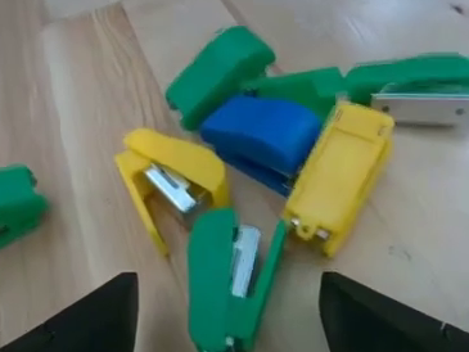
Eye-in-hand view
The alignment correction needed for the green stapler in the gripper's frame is 0.3 centimetres to the left and 0.5 centimetres up.
